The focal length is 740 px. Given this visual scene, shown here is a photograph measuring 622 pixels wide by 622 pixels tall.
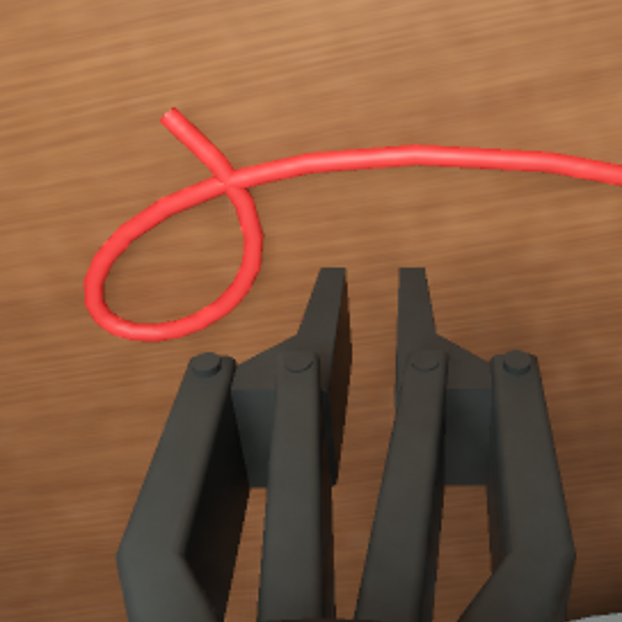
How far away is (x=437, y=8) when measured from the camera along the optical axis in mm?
195

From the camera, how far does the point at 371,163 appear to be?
220mm

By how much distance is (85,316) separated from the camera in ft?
0.925

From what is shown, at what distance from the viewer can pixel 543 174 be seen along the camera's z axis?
0.722 feet

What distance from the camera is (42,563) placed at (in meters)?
0.377

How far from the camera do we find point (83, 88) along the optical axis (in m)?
0.228

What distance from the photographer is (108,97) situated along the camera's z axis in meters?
0.228
